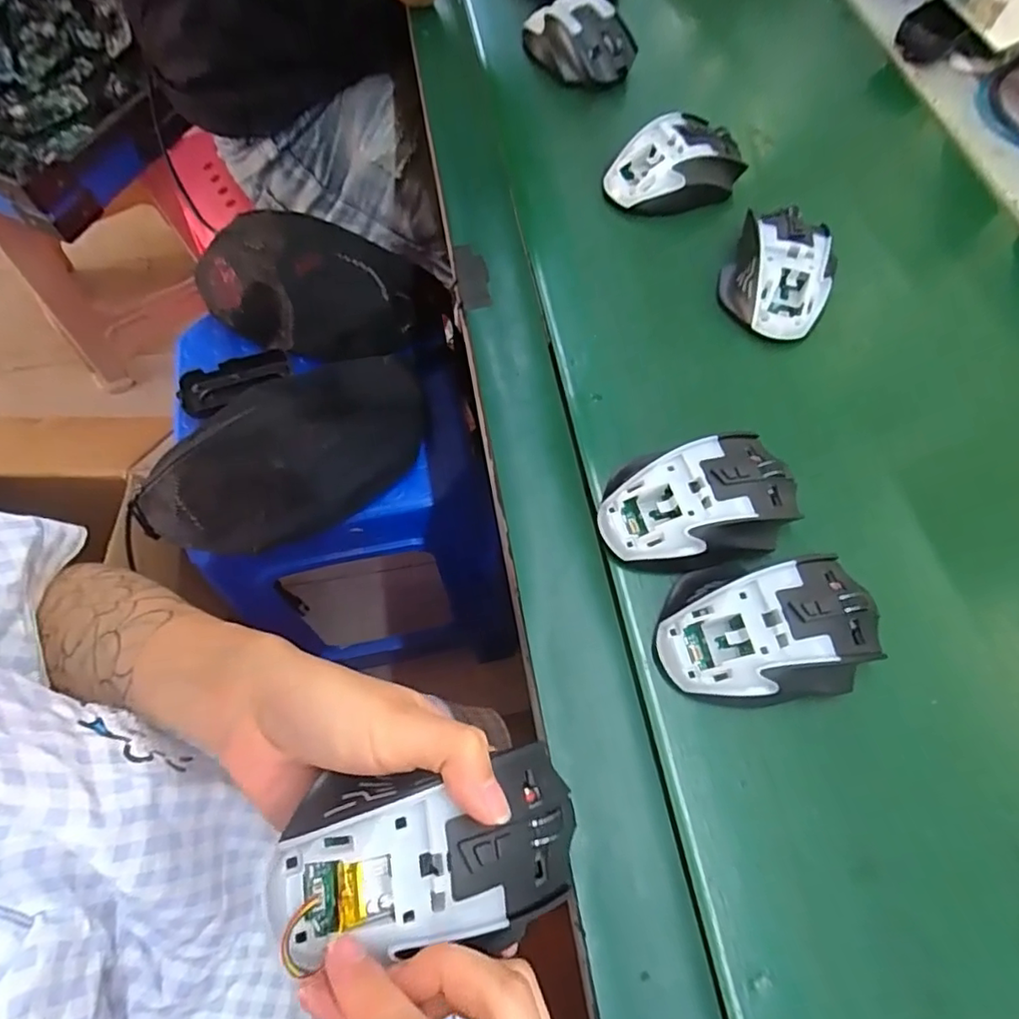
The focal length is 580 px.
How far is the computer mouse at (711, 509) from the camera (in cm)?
32.2
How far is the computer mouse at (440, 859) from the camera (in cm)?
20.7
